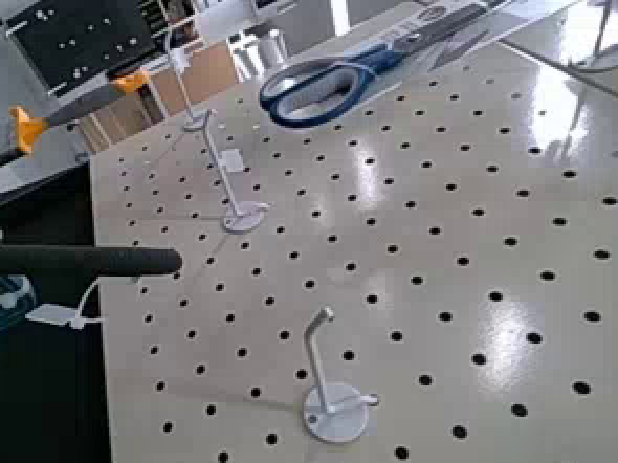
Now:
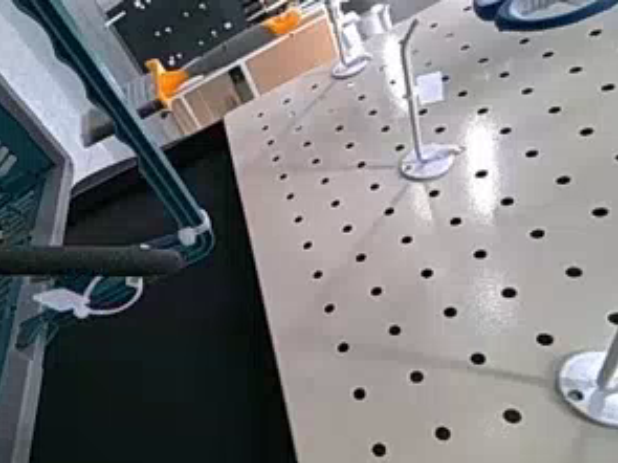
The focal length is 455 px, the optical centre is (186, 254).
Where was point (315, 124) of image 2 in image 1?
[164, 174]
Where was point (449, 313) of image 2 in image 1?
[241, 353]
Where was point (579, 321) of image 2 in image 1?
[325, 358]
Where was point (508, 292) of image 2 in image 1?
[284, 334]
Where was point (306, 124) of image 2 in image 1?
[158, 173]
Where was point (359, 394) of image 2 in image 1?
[167, 428]
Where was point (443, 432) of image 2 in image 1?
[223, 456]
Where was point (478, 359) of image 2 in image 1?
[256, 393]
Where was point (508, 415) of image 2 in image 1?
[268, 439]
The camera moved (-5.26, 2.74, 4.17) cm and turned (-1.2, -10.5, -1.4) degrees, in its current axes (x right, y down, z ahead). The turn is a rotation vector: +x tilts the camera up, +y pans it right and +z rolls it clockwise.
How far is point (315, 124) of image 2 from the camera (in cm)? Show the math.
Match in image 1: (164, 174)
Lens distortion: small
With the camera's turn undone = (164, 174) rotated by (1.2, 10.5, 1.4) degrees = (250, 164)
Disparity in x = 250 - 315 = -65 px
Pixels from centre = 250 - 186 = 64 px
Depth = (focal length * move right - pixels from centre * move ahead) / disparity = (455 * (-5.26) - 64 * 4.17) / (-65) = (-2393.3 - 266.88) / (-65) = -2660.18 / (-65) = 40.9 cm
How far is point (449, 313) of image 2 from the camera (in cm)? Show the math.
Match in image 1: (241, 353)
Lens distortion: small
With the camera's turn undone = (241, 353) rotated by (1.2, 10.5, 1.4) degrees = (326, 349)
Disparity in x = 326 - 449 = -123 px
Pixels from centre = 326 - 186 = 140 px
Depth = (focal length * move right - pixels from centre * move ahead) / disparity = (455 * (-5.26) - 140 * 4.17) / (-123) = (-2393.3 - 583.8) / (-123) = -2977.1 / (-123) = 24.2 cm
